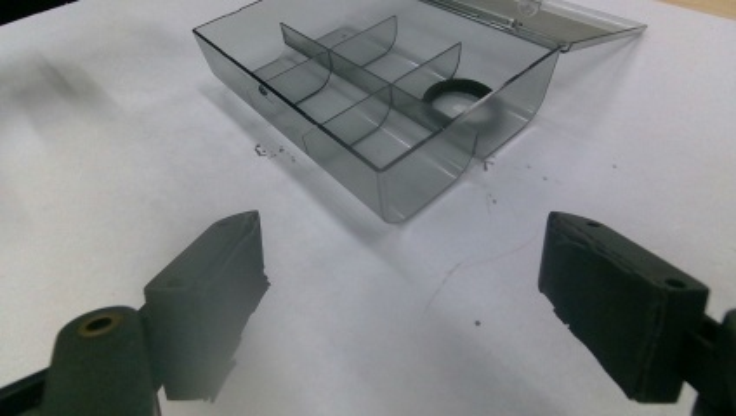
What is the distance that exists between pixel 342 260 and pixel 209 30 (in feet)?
0.59

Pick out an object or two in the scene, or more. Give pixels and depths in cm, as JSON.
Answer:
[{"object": "box", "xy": [374, 96], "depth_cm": 22.6}]

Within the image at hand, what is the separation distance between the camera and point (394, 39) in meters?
0.27

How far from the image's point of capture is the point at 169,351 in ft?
0.21

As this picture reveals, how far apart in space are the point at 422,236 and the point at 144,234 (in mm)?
142

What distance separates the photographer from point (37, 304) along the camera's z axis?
0.17 meters

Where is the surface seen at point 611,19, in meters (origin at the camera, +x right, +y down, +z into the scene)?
(0.178, -0.137, 0.273)

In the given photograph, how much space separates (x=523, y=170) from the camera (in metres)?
0.19

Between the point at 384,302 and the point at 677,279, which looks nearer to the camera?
the point at 677,279

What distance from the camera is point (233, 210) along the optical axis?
7.78 inches

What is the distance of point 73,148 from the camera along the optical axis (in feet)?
0.81

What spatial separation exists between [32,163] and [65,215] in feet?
0.21

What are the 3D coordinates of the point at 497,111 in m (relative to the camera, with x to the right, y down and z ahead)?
(0.061, -0.045, 0.177)

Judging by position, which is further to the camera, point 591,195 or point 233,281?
point 591,195

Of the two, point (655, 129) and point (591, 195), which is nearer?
point (591, 195)

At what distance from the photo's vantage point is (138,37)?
13.28 inches

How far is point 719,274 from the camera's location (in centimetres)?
15.0

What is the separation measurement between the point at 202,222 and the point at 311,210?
0.06 m
